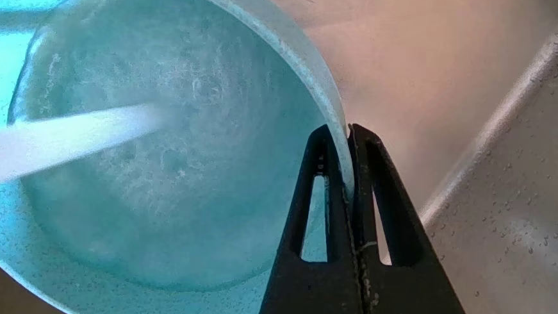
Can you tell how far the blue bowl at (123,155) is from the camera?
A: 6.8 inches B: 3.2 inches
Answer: A
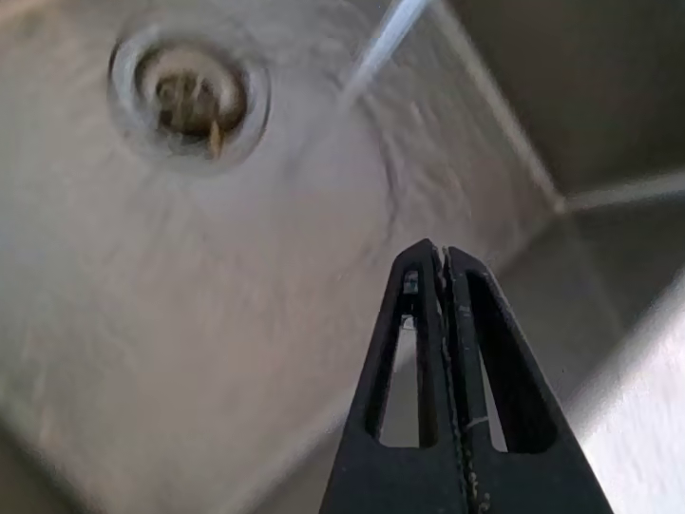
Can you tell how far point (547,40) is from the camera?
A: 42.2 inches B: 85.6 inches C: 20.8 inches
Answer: C
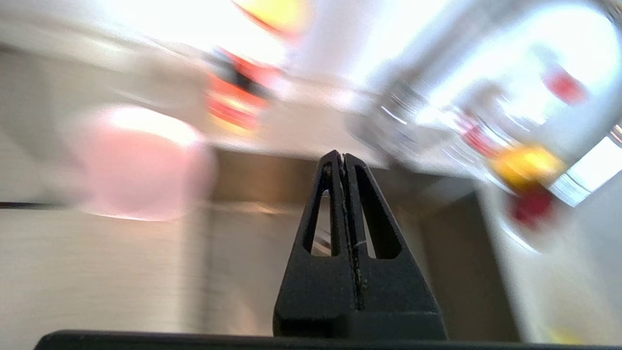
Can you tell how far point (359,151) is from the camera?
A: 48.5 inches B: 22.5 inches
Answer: B
